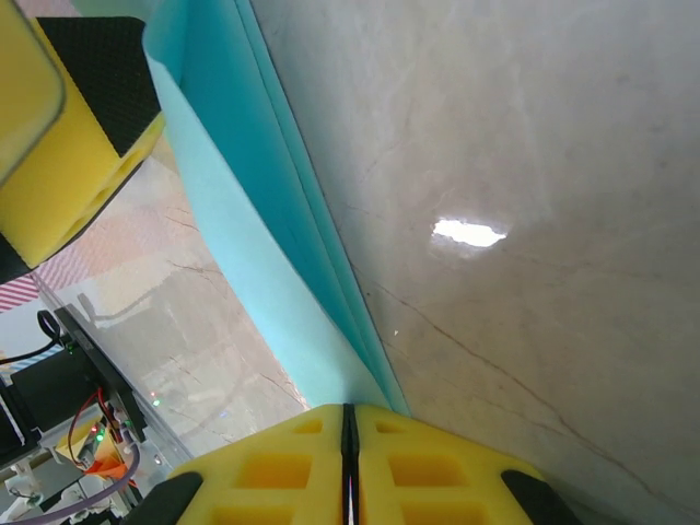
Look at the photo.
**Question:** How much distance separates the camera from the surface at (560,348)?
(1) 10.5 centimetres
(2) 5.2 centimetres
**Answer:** (2)

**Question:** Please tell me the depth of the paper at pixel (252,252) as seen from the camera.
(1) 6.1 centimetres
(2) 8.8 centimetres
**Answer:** (2)

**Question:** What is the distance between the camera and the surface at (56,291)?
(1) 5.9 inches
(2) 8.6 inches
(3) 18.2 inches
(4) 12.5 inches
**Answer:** (3)

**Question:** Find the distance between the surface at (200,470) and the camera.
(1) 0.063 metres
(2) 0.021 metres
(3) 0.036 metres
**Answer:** (1)

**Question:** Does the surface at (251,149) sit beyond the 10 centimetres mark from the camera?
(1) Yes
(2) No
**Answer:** (2)

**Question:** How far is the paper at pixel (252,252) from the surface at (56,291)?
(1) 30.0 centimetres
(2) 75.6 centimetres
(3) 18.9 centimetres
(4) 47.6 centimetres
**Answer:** (4)

